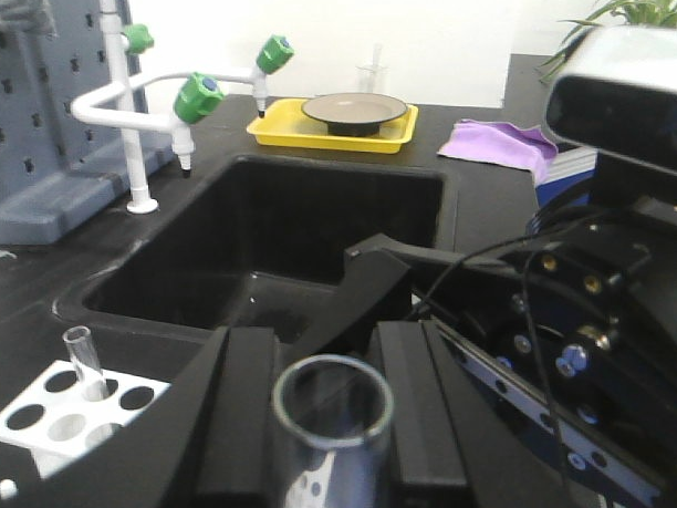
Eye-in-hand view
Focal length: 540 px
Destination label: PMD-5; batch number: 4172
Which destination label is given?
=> PMD-5
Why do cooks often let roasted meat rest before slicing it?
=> Resting helps the meat keep more of its juices when it is cut.
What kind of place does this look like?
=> A laboratory bench with a sink
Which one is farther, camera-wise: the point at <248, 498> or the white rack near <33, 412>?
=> The white rack near <33, 412>.
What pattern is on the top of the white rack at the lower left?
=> Rows of round holes
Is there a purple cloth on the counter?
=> Yes, a purple cloth is lying on the counter.
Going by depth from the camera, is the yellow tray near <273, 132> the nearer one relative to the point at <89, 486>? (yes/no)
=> No.
